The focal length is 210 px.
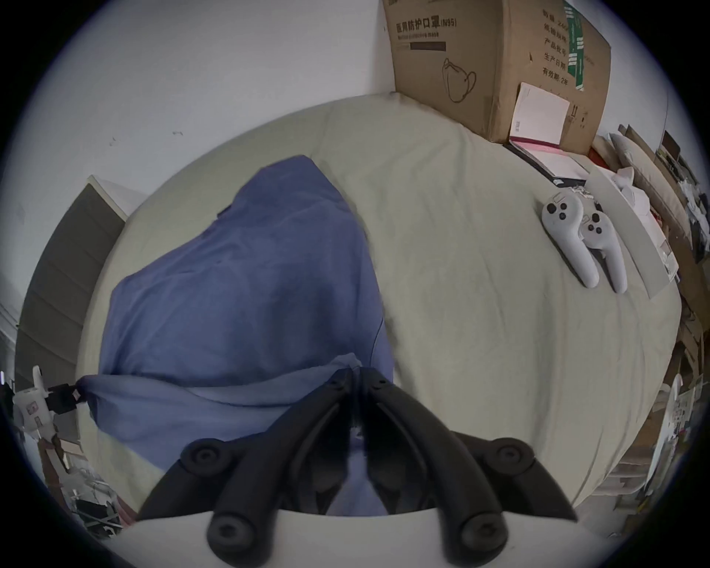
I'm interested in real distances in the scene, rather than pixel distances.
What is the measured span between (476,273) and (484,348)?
0.07 metres

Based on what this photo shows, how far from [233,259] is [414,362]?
233 millimetres

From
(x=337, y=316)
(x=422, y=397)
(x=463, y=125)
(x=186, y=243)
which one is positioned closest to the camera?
(x=422, y=397)

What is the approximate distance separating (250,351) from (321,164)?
1.030 ft

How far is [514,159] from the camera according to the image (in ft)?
0.91

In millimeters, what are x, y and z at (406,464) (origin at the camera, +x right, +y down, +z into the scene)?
(18, 62, 54)

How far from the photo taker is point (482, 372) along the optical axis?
141 mm

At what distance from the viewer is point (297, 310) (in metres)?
0.19

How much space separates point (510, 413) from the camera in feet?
0.39

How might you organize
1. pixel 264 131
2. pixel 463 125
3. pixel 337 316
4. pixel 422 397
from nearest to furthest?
pixel 422 397
pixel 337 316
pixel 463 125
pixel 264 131

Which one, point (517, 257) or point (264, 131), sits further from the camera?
point (264, 131)

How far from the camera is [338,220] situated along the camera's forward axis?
8.85 inches

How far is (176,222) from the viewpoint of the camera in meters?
0.36

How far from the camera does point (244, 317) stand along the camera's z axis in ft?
0.64

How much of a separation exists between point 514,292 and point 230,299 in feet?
0.98

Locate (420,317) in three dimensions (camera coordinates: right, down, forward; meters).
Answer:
(0.056, 0.028, 0.173)

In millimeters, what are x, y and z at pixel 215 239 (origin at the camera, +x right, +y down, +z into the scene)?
(-203, -65, 260)

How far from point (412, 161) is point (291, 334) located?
30.4 centimetres

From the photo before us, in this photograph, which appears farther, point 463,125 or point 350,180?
point 463,125

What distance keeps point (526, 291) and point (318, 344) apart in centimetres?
20.8

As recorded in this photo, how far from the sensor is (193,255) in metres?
0.26

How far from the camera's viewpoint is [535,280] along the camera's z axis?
0.17 metres

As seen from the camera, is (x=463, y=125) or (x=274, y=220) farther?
(x=463, y=125)
